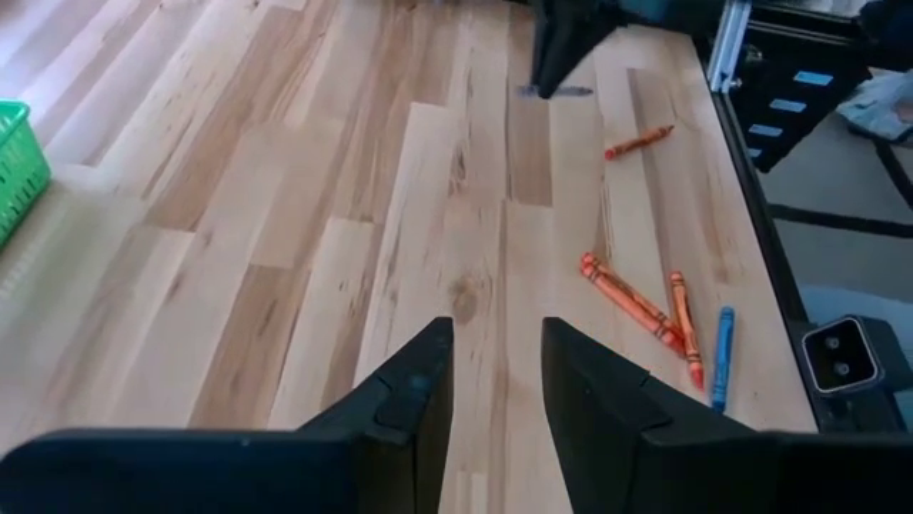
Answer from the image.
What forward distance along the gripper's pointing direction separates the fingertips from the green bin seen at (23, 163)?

21.1 centimetres.

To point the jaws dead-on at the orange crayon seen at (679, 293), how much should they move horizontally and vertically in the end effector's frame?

15.7 centimetres to the right and 8.7 centimetres down.

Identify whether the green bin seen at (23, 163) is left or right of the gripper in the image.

Left.

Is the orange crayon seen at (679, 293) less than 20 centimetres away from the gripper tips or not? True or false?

False.

